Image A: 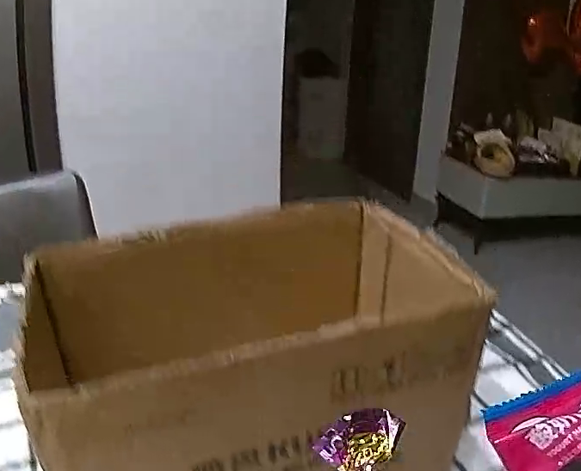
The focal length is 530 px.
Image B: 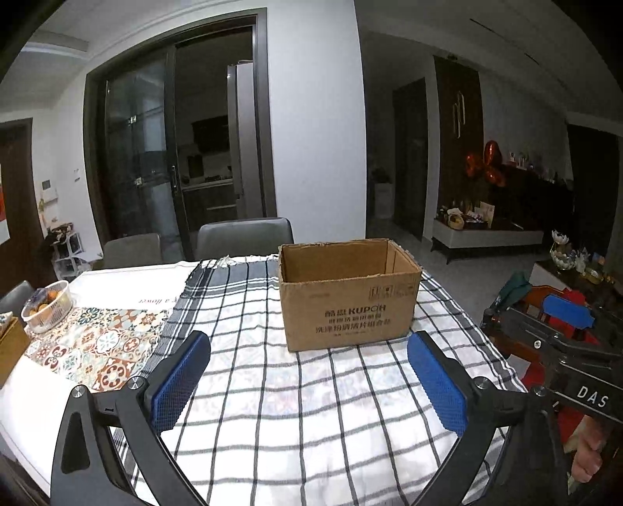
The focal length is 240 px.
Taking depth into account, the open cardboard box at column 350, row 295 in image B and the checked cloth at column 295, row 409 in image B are 19.4 cm apart.
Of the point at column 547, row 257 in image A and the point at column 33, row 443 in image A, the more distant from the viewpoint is the point at column 547, row 257 in image A.
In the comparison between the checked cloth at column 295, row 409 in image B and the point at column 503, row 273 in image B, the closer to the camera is the checked cloth at column 295, row 409 in image B.
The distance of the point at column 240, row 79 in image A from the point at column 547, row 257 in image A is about 175.4 cm.
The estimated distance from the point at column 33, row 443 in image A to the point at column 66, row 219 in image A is 51.6 cm.
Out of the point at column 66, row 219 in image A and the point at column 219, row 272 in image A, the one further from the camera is the point at column 66, row 219 in image A.
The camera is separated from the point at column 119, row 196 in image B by 141.8 cm.
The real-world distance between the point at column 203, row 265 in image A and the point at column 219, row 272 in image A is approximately 1.2 cm.
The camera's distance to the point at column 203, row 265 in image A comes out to 34.3 cm.
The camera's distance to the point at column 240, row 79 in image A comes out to 136.2 cm.
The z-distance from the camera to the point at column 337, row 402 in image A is 23.5 cm.
